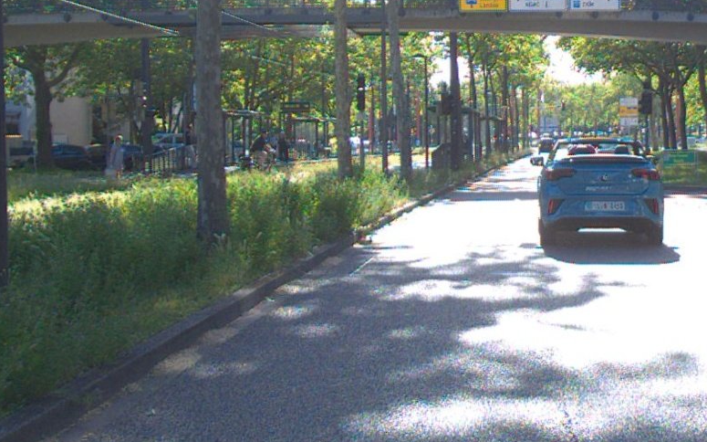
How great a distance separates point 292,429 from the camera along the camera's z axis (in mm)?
7899

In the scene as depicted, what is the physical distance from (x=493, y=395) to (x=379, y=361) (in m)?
1.62

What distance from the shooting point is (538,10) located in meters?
50.3

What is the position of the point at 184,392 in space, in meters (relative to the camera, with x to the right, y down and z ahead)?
(-0.99, 0.97, 9.07)

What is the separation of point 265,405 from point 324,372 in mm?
1222

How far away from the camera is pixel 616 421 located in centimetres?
789

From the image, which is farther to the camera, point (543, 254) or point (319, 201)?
point (319, 201)

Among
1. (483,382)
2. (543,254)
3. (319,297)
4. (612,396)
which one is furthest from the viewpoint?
(543,254)

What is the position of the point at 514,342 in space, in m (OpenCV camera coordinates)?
(1.18, 0.86, 10.91)

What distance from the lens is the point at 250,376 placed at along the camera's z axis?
953 centimetres

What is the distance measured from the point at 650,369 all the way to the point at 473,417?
1994mm

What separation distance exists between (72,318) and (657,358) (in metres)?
3.91

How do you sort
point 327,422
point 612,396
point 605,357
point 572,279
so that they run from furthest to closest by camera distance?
1. point 572,279
2. point 605,357
3. point 612,396
4. point 327,422

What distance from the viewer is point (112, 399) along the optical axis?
343 inches

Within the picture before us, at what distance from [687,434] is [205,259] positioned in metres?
7.43

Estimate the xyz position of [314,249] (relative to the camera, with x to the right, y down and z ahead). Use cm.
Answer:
(-45, 33, 1772)

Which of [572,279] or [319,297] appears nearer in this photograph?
[319,297]

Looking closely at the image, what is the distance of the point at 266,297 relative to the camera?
14.0 meters

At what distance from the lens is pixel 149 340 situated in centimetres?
1019

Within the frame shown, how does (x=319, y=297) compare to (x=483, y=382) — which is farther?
(x=319, y=297)

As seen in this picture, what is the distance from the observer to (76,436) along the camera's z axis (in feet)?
25.7

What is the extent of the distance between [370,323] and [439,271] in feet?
15.1

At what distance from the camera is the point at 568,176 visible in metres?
19.8
